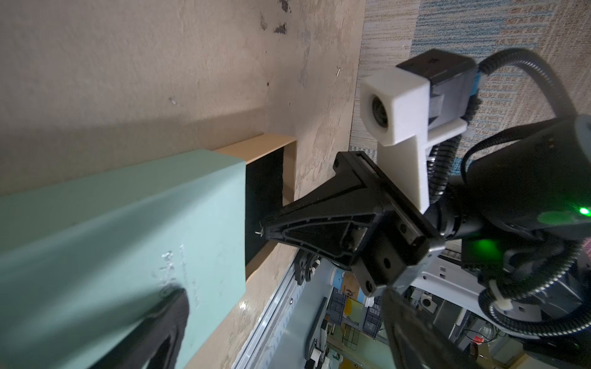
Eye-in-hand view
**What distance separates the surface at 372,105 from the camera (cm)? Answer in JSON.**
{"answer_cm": 12.1}

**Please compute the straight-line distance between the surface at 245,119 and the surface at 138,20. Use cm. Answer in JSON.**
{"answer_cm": 7.9}

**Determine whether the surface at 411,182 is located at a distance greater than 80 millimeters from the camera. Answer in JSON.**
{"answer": true}

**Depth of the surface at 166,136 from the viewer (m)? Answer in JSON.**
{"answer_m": 0.104}

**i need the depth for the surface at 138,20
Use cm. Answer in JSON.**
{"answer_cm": 8.3}

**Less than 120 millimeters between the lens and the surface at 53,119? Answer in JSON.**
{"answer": true}

